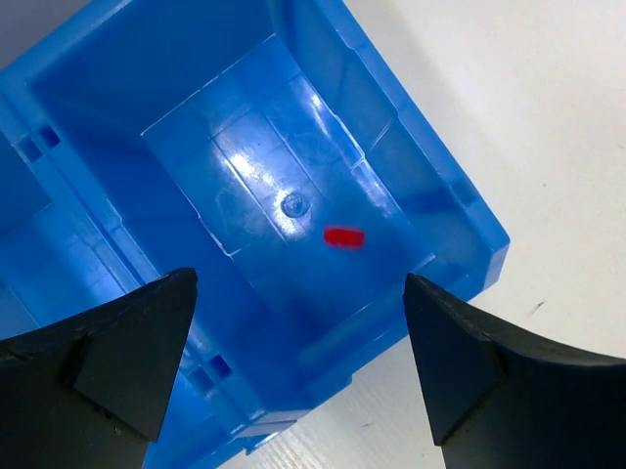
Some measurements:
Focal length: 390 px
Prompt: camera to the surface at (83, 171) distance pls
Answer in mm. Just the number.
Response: 179

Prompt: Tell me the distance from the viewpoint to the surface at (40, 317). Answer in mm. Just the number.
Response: 293

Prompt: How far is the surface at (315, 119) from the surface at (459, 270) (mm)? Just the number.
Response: 146

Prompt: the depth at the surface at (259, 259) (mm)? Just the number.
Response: 288

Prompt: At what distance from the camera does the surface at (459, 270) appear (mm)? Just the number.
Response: 242

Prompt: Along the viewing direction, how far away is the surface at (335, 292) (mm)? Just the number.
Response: 290

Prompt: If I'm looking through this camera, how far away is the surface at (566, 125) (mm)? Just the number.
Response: 285

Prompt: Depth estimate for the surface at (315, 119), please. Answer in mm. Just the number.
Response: 282

